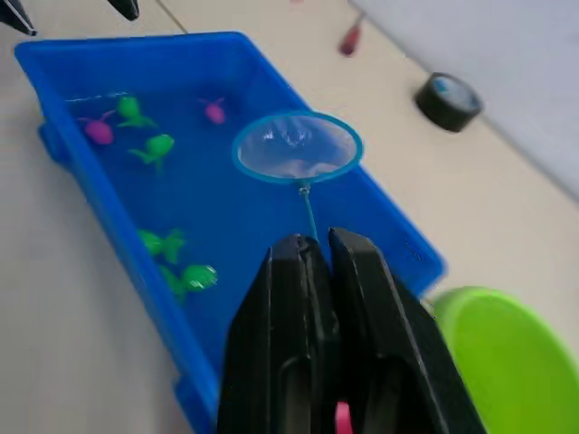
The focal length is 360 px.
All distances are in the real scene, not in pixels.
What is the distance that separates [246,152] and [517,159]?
0.584 metres

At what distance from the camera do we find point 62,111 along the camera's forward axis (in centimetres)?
24.5

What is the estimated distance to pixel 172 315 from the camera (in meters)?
0.196

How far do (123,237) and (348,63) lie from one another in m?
0.493

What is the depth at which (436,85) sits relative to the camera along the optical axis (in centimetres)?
56.7

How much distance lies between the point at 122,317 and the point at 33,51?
0.205 metres

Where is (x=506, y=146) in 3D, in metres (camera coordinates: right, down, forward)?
(0.389, -0.121, 0.628)

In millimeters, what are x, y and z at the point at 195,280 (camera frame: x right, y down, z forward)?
(-67, 47, 252)

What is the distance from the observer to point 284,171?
0.213 metres

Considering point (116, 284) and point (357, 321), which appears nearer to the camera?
point (357, 321)

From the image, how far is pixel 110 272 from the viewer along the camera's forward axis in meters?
0.250

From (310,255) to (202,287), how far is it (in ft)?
0.636

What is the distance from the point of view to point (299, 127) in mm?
224

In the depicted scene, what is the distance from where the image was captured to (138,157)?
0.960ft

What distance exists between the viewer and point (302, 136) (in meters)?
0.222

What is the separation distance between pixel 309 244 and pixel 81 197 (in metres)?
0.252

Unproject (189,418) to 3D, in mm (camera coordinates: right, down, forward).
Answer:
(-62, 126, 217)

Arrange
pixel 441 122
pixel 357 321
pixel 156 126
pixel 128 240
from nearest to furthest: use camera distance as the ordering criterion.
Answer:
pixel 357 321, pixel 128 240, pixel 156 126, pixel 441 122

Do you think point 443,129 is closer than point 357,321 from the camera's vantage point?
No

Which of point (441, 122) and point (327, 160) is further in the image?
point (441, 122)

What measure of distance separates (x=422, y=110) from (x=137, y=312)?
1.707ft

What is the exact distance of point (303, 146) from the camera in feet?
0.721

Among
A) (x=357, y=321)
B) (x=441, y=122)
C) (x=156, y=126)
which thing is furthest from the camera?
(x=441, y=122)
